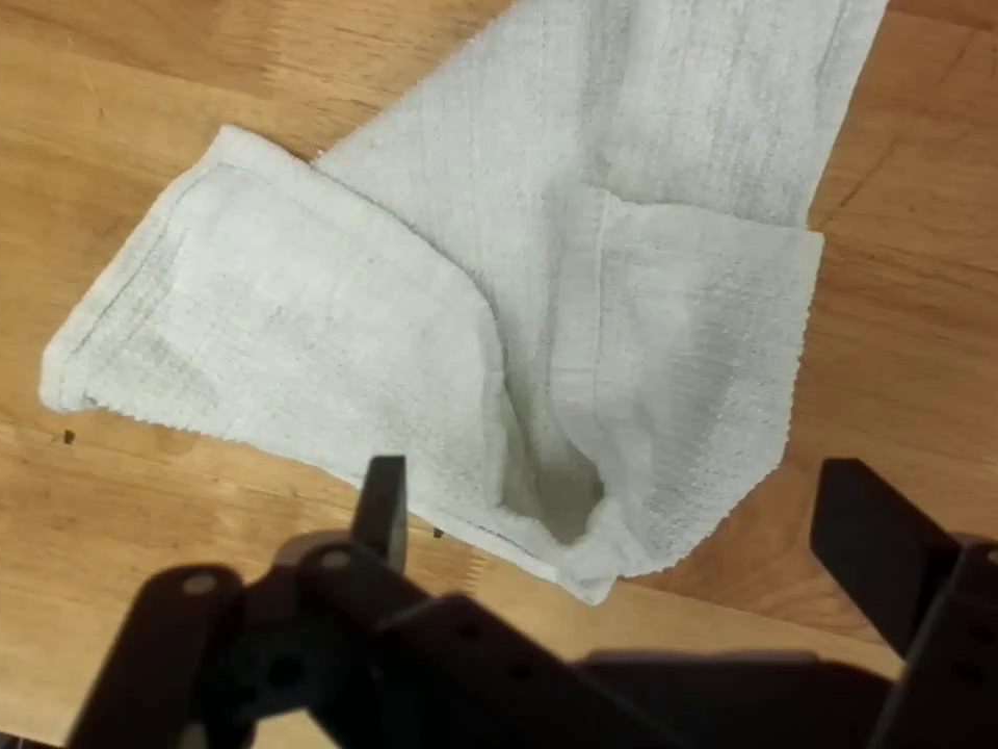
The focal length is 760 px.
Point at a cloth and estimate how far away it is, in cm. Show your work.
Pixel: (496, 294)
Edge pixels: (183, 175), (806, 316)
Size in pixels = sqrt((806 - 183)^2 + (316 - 175)^2) = 639 px
Physical size ≈ 22.5 cm
Depth = focal length * physical size / size in pixels = 760 * 22.5 / 639 = 26.8 cm
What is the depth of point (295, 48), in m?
0.280
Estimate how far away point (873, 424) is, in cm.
29.3
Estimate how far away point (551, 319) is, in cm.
28.0
